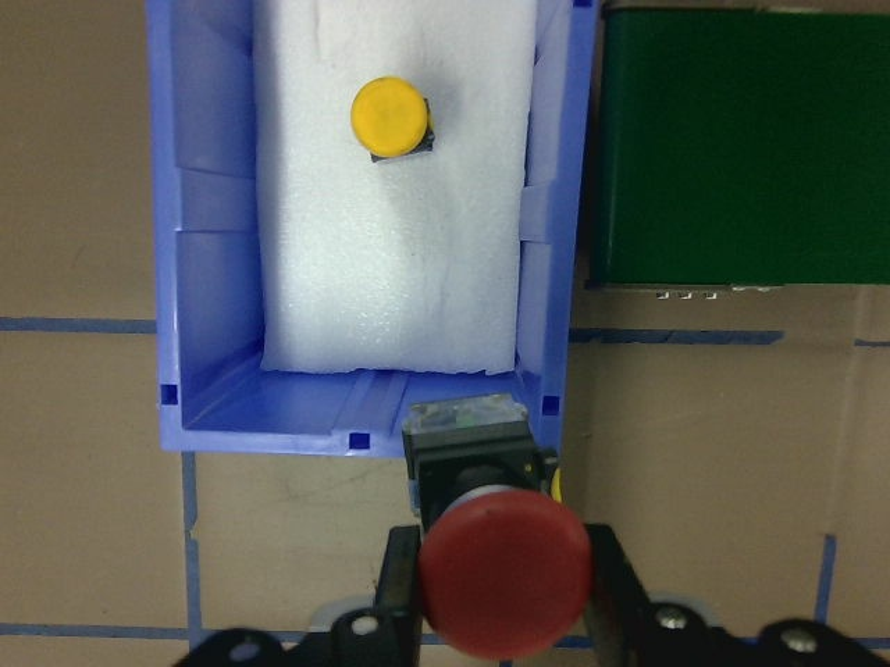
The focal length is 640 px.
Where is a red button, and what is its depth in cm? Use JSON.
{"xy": [505, 556], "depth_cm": 13.5}
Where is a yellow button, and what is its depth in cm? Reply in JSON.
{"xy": [391, 117], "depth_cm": 32.4}
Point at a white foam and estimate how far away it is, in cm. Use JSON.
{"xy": [391, 257], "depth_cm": 41.2}
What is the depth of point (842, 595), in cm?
49.0
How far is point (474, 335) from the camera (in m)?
0.421
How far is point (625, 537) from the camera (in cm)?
48.1
